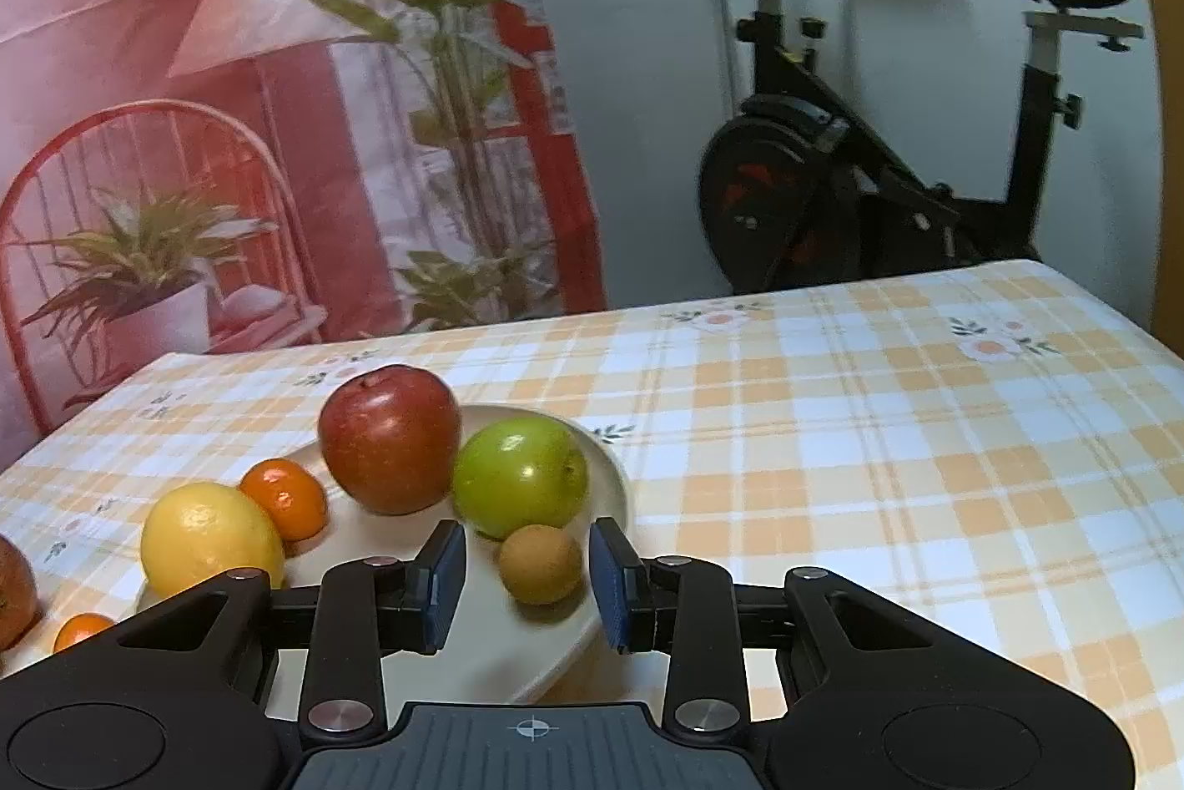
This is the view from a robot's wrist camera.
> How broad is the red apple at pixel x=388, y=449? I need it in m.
0.058 meters
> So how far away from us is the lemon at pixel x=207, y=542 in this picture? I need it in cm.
19.1 centimeters
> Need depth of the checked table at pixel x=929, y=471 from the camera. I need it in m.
0.202 meters
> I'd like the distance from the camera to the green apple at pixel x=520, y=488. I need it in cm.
20.5 centimeters
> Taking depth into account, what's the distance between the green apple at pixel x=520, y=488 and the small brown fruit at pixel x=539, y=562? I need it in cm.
2.9 centimeters
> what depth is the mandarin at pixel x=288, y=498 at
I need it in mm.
246 millimeters
